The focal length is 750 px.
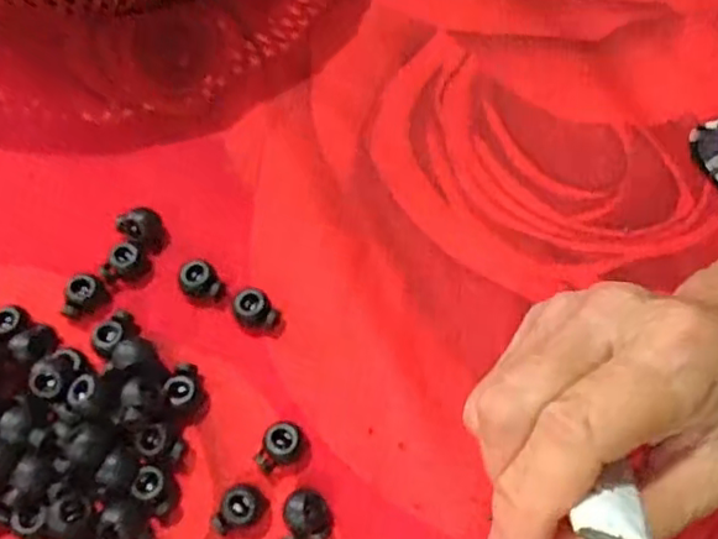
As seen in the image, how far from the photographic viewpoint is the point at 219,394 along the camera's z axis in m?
0.29

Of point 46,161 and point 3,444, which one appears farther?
point 46,161

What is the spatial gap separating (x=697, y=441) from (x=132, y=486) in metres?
0.19

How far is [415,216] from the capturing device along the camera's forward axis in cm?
32.8

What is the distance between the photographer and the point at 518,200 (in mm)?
330

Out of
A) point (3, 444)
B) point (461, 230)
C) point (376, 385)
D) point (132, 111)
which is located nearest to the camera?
point (3, 444)

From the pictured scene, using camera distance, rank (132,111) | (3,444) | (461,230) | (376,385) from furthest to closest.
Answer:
(132,111)
(461,230)
(376,385)
(3,444)

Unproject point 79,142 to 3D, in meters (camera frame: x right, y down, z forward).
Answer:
(-0.128, -0.058, 0.351)

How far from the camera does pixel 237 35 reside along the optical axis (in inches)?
14.75

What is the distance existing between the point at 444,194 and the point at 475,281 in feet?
0.14

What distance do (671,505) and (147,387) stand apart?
0.18m

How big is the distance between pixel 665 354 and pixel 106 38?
0.31 meters

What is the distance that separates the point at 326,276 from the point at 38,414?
0.12 m

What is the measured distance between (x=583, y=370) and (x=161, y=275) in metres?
0.19

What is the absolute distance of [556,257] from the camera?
31.5 cm

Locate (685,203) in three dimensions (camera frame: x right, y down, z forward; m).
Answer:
(0.144, -0.029, 0.324)

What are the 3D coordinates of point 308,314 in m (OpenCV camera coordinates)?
(-0.021, 0.018, 0.308)

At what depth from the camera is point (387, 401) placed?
0.29 meters

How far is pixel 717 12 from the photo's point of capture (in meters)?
0.39

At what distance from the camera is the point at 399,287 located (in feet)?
1.02

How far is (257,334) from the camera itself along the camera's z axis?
30.4 centimetres

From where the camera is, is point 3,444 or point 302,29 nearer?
point 3,444

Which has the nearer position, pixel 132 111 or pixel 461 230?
pixel 461 230
